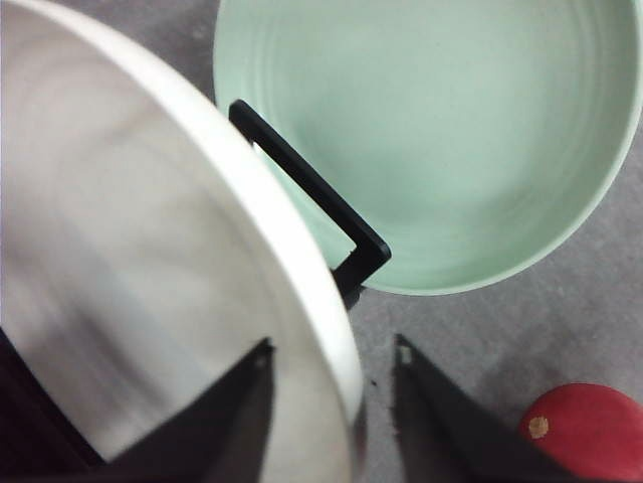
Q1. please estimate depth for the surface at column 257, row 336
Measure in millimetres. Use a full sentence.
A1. Seen from the camera, the surface at column 257, row 336 lies at a depth of 148 millimetres.

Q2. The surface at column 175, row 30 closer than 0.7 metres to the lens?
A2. Yes

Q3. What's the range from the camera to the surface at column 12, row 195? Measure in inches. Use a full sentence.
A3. In this image, the depth of the surface at column 12, row 195 is roughly 7.3 inches.

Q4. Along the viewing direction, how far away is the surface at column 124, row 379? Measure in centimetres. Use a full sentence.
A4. From the lens, the surface at column 124, row 379 is about 20.5 centimetres away.

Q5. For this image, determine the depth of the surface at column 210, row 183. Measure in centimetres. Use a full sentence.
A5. Relative to the camera, the surface at column 210, row 183 sits at a depth of 12.8 centimetres.

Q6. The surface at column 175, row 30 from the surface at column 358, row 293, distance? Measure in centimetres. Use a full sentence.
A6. As the crow flies, the surface at column 175, row 30 to the surface at column 358, row 293 is 22.3 centimetres.

